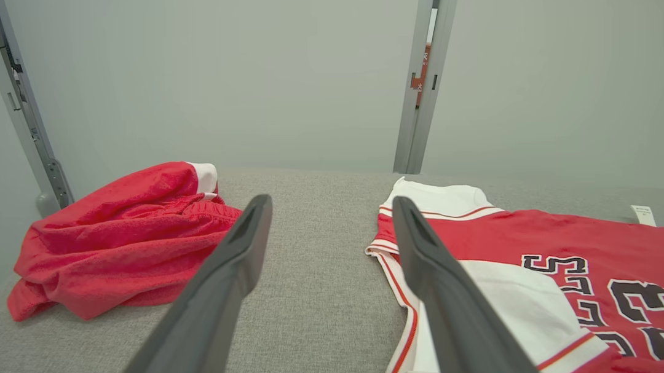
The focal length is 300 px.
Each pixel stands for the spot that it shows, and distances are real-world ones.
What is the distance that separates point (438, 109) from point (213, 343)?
78.5 centimetres

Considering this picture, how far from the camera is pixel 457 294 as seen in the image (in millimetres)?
70

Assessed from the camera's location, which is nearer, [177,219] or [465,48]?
[177,219]

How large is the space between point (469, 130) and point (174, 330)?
2.744ft

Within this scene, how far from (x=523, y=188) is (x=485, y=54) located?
0.376m

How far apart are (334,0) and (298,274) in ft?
2.006

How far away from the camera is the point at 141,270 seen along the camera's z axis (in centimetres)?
23.2

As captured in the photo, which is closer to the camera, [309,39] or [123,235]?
[123,235]

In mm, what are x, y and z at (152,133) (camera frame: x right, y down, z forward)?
(-481, -144, 778)

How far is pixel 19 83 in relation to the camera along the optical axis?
70.1cm

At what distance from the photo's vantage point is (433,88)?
28.83 inches

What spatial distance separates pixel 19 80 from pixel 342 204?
0.919 metres

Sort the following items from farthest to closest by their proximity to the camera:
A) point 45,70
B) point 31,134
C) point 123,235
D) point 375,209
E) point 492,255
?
point 45,70
point 31,134
point 375,209
point 492,255
point 123,235

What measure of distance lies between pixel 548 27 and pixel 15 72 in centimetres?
128.8

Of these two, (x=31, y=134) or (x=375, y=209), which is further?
(x=31, y=134)

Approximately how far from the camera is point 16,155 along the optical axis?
55.0 cm

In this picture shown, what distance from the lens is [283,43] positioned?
0.685 m

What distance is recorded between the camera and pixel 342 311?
25.0 cm

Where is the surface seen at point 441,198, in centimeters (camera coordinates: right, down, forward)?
(14.9, 1.6, 41.1)

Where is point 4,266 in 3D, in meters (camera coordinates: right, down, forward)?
(-0.657, 0.161, 0.538)

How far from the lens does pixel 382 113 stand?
0.761 metres

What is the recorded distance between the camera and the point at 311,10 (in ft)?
2.150

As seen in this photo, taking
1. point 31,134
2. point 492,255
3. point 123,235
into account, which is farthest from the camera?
point 31,134
